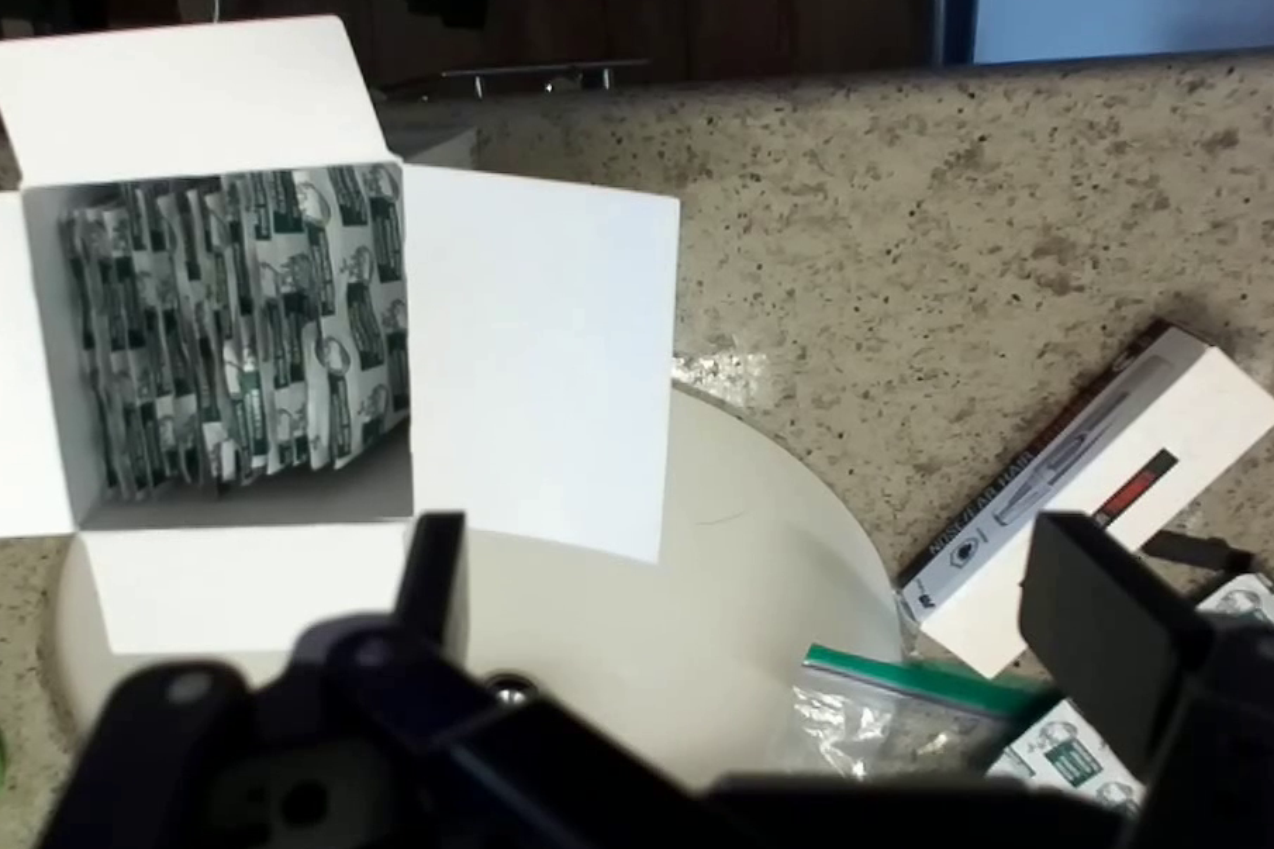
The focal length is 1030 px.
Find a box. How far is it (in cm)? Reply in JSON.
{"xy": [1169, 417], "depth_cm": 39.3}
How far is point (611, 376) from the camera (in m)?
0.25
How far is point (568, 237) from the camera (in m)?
0.25
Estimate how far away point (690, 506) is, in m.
0.46
